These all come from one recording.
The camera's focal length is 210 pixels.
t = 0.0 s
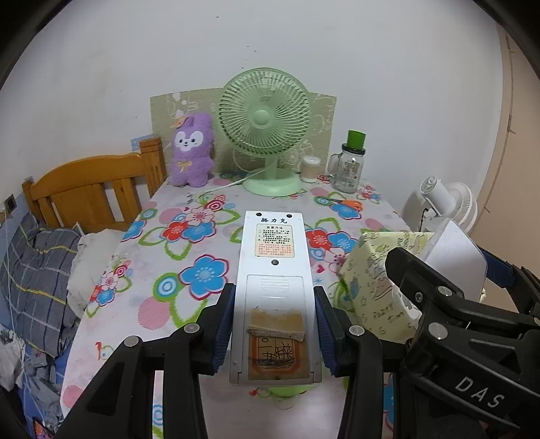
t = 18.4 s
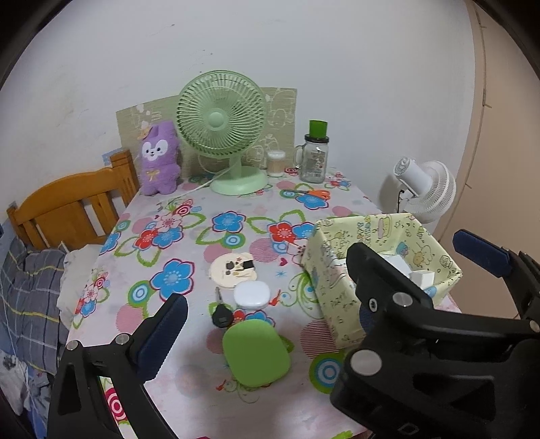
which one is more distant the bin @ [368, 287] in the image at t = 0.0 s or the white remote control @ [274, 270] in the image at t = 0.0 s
bin
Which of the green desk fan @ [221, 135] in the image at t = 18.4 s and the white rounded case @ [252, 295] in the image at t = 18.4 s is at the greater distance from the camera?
green desk fan
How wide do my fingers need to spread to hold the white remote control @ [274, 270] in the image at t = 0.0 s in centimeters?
4.3
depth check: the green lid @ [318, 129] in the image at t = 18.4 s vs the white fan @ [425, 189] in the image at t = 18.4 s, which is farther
white fan
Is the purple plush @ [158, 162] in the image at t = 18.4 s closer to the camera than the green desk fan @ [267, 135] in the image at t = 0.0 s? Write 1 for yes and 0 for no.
0
